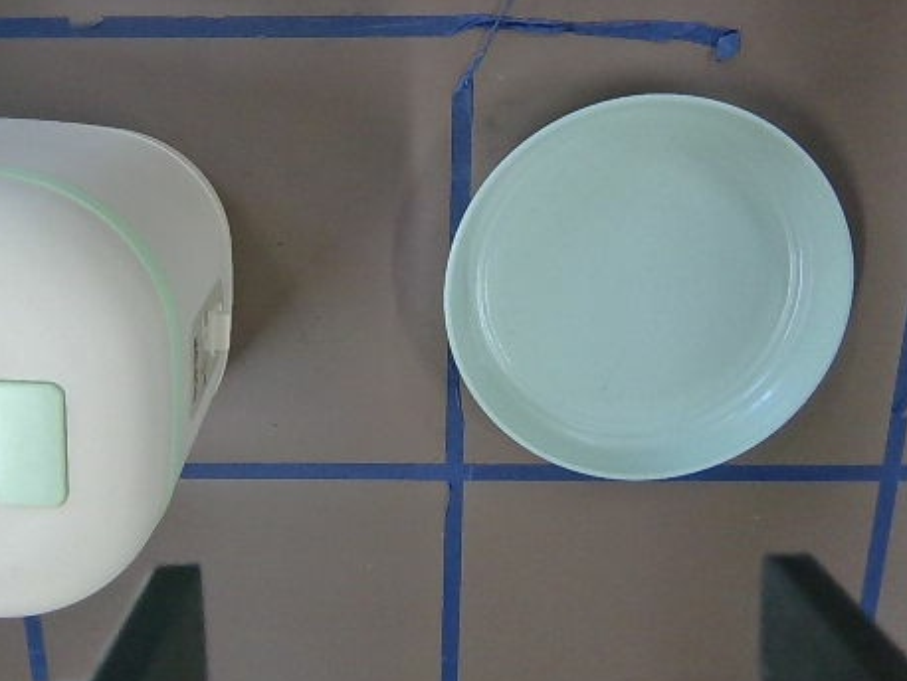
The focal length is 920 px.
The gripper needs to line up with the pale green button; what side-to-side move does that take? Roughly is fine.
Left 14 cm.
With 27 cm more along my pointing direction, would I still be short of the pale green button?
Nope.
